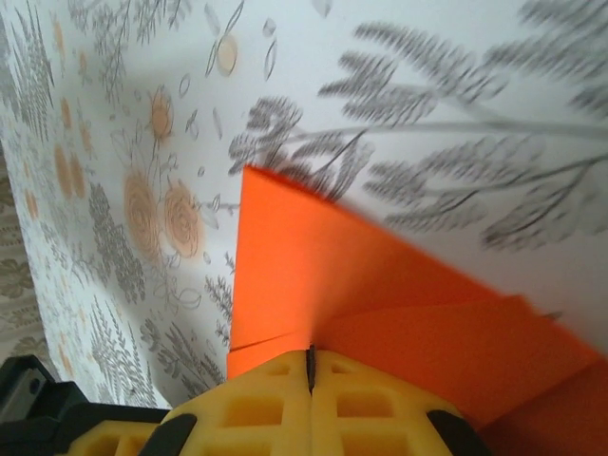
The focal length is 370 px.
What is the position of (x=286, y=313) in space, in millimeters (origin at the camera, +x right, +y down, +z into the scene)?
(-5, 23, 98)

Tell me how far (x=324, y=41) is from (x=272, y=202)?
3.8 centimetres

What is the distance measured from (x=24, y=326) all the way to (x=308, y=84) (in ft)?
2.462

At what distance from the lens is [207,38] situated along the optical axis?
10.3 cm

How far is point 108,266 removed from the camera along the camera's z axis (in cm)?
22.7

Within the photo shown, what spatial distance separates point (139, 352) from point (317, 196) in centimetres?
18.3

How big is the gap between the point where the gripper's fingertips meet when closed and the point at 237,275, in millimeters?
36

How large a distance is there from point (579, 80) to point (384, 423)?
0.184 ft

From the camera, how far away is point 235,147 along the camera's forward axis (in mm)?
103

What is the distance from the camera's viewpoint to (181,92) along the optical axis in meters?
0.119

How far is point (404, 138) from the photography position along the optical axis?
0.065 metres

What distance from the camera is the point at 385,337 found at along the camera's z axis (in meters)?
0.076

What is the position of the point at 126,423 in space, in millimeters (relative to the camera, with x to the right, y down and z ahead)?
(-67, 73, 136)

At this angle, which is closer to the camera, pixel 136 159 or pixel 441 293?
pixel 441 293

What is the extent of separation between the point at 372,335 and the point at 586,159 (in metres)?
0.049

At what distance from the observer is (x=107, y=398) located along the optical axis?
1.027ft

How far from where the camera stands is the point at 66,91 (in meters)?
0.219

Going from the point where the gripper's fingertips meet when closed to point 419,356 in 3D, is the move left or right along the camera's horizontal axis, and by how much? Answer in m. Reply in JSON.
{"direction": "right", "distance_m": 0.020}

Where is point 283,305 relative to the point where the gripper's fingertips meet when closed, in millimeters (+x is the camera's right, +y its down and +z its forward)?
(-7, -15, 4)

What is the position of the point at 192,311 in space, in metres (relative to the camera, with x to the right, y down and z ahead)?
(-0.045, 0.033, 0.147)

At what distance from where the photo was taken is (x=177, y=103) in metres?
0.123

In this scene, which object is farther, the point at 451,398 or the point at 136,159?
the point at 136,159

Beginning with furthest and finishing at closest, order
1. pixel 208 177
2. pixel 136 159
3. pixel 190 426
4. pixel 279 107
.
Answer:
pixel 136 159 → pixel 208 177 → pixel 279 107 → pixel 190 426

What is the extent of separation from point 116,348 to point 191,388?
12.1 centimetres

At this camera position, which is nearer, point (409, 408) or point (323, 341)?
point (409, 408)

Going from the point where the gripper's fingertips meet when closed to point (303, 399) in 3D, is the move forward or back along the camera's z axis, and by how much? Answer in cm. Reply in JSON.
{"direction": "back", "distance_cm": 2.7}

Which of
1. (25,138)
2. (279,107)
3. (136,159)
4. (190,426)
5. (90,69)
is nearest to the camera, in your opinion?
(190,426)
